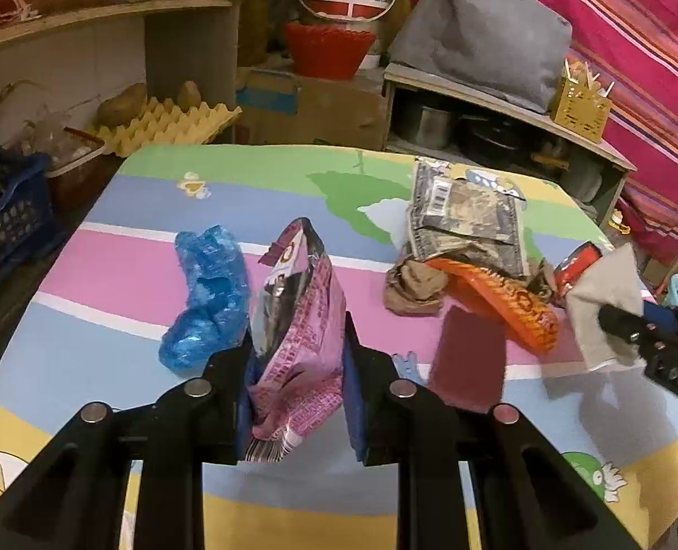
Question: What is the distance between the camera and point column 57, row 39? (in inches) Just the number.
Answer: 14.5

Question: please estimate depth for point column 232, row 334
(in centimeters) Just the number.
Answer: 20.0

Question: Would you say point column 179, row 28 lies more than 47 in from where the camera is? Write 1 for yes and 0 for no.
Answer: 0

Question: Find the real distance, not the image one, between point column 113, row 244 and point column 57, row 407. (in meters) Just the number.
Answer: 0.170

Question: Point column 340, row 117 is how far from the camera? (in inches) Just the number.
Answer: 27.6

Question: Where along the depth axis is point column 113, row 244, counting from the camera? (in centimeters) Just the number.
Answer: 27.3

